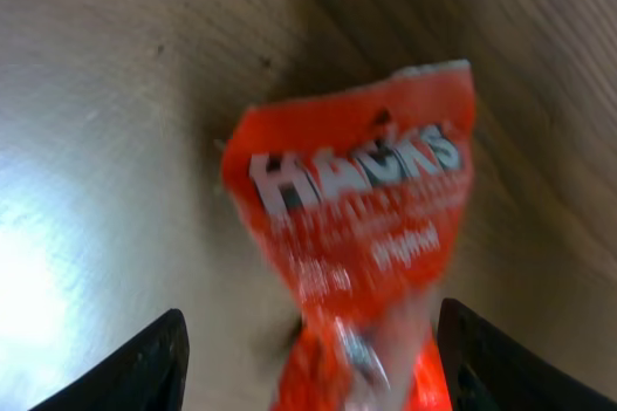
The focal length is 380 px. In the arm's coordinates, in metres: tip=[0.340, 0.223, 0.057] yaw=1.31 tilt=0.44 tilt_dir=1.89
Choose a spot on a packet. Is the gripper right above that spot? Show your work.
Packet: at (337, 216)
Going straight down, the gripper lands at: (245, 254)
Offset right in the image: about 0.020 m
Offset up in the image: about 0.024 m
Image right, in the arm's axes = (cos(yaw), sin(yaw)) = (cos(1.31), sin(1.31)) = (0.258, 0.966)
Image up, in the arm's axes = (-sin(yaw), cos(yaw)) = (-0.966, 0.258)
Move = offset right * image right + offset up * image up = 0.020 * (0.258, 0.966) + 0.024 * (-0.966, 0.258) = (-0.018, 0.026) m
New position = tip + move = (0.340, 0.223) + (-0.018, 0.026) = (0.322, 0.249) m
Distance to move = sqrt((-0.018)^2 + 0.026^2) = 0.032 m
Lined up (within 0.02 m)? 0.032 >= 0.02, so no
